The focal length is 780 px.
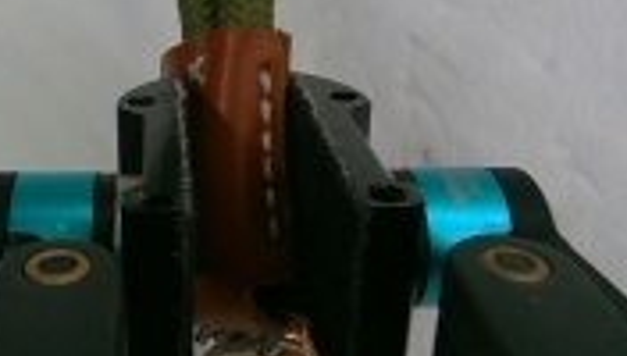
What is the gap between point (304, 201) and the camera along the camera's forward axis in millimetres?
97

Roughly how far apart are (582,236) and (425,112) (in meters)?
0.038

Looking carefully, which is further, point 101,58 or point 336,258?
point 101,58

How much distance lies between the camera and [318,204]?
91mm

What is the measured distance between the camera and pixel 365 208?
0.259 ft

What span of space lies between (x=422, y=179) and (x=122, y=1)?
4.02 inches

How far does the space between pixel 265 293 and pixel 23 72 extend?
9.5cm

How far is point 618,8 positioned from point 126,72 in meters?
0.103

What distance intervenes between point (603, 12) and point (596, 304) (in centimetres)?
11.3

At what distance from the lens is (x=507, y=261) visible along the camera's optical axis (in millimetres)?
79

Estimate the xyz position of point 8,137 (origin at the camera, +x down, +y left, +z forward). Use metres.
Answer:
(-0.009, 0.068, 0.163)

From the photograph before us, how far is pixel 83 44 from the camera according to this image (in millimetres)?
166

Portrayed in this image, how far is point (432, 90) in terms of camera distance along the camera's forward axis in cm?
16.8

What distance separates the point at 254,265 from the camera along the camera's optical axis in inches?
3.95

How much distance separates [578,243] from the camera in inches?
6.49

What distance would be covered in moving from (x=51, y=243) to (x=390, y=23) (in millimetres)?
113

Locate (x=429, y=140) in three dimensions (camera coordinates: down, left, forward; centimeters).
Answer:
(-0.8, -2.3, 16.6)

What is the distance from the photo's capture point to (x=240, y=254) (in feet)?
0.328

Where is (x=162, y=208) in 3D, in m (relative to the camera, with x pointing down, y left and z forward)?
(0.003, 0.015, 0.076)
